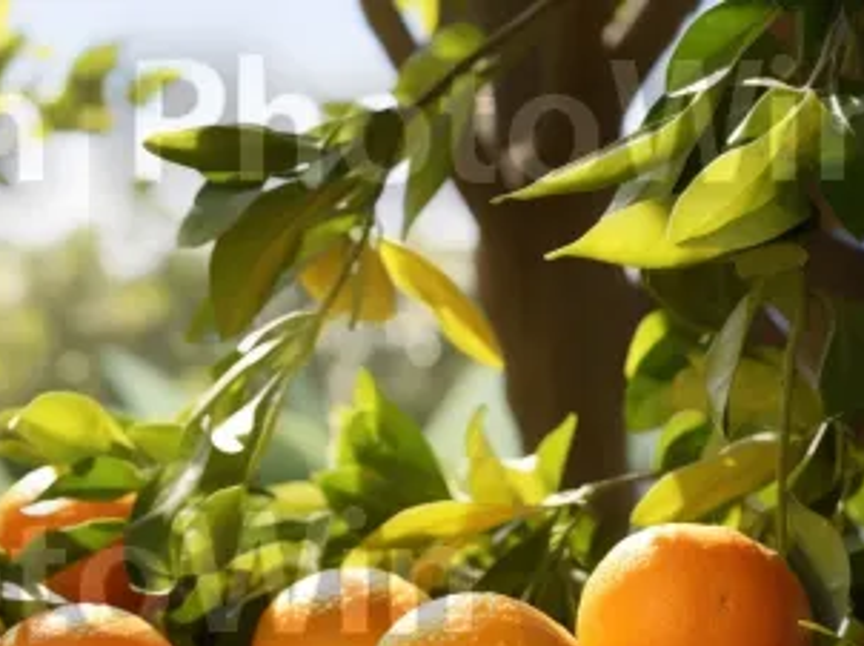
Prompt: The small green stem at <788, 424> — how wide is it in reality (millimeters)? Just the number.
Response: 3

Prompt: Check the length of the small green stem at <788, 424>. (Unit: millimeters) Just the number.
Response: 77

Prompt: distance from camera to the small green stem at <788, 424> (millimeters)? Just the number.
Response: 926

